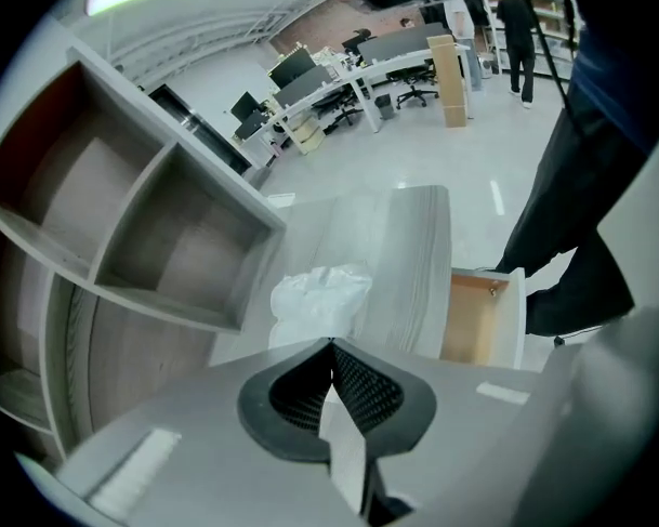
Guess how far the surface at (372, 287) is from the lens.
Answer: Around 0.20 meters.
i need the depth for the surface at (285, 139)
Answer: Depth: 3.05 meters.
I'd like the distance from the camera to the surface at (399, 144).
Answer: Depth: 1.31 meters.
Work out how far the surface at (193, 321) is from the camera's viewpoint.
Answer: It's roughly 0.21 meters from the lens.
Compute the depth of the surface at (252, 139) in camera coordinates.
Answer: It's about 2.34 meters away.
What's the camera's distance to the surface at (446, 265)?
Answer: About 0.16 meters from the camera.
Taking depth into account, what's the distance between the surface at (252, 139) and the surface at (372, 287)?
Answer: Somewhere around 3.45 meters.
